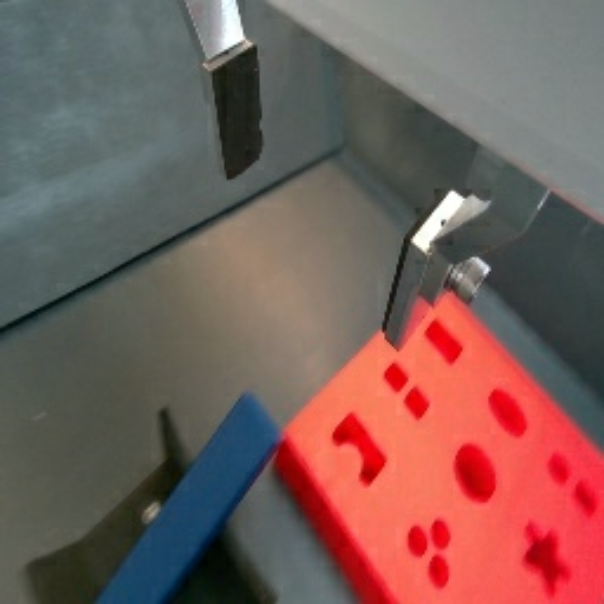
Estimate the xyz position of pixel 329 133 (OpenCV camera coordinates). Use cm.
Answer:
(5.2, -19.6, 56.9)

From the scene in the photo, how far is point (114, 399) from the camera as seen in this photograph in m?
0.328

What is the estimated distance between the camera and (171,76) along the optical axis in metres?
0.421

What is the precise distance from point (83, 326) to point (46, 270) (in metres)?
0.053

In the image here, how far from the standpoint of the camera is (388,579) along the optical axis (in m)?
0.256

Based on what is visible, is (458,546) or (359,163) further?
(359,163)

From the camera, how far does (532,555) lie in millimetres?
285

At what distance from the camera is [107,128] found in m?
0.381

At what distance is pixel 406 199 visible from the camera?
21.51 inches

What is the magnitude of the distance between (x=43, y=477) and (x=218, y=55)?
0.935 feet

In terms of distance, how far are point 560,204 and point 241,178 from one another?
0.384 m

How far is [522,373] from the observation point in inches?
14.64

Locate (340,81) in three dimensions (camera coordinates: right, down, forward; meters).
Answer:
(0.071, -0.258, 0.571)

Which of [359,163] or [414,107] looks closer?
[414,107]

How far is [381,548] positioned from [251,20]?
48.3 cm

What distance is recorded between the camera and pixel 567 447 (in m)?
0.340

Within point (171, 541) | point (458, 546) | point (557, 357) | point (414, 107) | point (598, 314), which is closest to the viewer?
point (171, 541)

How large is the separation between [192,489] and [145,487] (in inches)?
3.36

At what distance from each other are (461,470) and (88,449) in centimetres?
32.6

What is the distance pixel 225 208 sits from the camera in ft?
1.523

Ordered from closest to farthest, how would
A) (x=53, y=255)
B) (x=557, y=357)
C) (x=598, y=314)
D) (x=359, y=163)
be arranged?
(x=53, y=255)
(x=598, y=314)
(x=557, y=357)
(x=359, y=163)

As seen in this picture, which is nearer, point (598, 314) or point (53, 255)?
point (53, 255)

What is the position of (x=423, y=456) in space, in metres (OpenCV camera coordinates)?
(0.107, 0.097, 0.306)
